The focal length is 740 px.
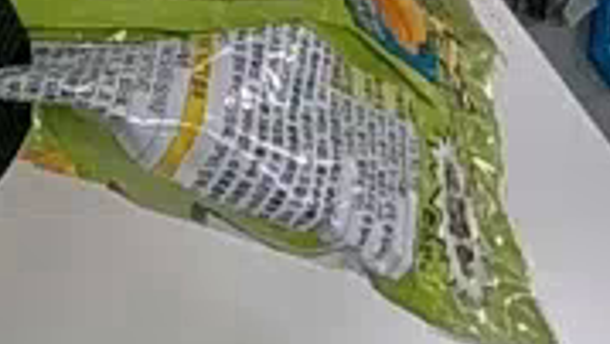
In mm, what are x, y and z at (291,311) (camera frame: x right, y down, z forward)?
(-9, 78, 433)

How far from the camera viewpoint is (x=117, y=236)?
0.36 meters

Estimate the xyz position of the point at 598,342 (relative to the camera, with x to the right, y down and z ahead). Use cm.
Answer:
(22.4, 12.9, 60.4)

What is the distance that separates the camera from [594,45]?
2205 millimetres

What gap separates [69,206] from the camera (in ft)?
1.14

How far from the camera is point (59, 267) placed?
344 millimetres

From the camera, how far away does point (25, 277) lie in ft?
1.09

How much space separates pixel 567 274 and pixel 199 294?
305mm

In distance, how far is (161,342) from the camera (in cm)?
37.8

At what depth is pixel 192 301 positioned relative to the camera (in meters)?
0.39

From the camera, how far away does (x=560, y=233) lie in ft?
1.86

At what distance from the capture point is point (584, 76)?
2.20 metres

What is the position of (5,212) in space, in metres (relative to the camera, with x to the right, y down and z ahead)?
(-0.133, 0.018, 0.325)
